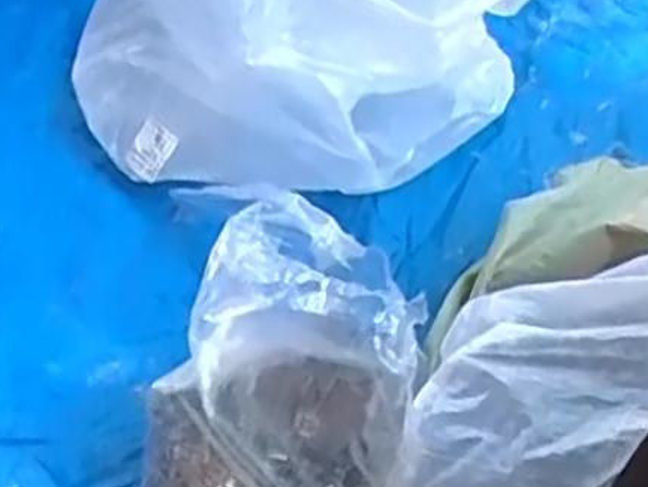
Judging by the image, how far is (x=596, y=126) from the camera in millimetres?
934

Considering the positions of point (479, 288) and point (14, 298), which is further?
point (14, 298)

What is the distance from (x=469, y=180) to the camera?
0.903 meters

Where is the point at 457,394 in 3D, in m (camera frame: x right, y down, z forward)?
(0.086, 0.098, 0.619)

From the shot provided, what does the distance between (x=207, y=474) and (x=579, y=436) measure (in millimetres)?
246

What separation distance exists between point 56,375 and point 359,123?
34.3 centimetres

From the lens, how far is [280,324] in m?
0.680

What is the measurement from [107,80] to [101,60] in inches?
0.77

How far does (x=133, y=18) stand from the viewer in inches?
37.24

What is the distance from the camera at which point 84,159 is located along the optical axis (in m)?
0.933

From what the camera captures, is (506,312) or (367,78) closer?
(506,312)

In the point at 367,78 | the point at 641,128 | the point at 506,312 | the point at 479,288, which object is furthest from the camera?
the point at 641,128

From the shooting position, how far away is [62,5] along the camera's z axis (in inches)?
42.72

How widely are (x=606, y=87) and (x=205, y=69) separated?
392mm

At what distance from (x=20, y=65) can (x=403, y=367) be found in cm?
62.9

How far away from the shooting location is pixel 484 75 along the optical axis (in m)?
0.867

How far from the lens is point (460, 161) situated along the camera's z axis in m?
0.894

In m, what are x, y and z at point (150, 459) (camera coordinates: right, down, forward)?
(-0.120, 0.148, 0.659)

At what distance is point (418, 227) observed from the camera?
0.876 metres

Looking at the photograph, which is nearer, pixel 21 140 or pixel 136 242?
pixel 136 242

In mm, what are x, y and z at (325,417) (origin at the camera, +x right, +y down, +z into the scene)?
(1, 125, 689)

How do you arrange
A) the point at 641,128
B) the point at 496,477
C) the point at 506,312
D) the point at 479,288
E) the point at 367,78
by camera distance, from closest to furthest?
1. the point at 496,477
2. the point at 506,312
3. the point at 479,288
4. the point at 367,78
5. the point at 641,128

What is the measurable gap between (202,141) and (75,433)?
272 millimetres
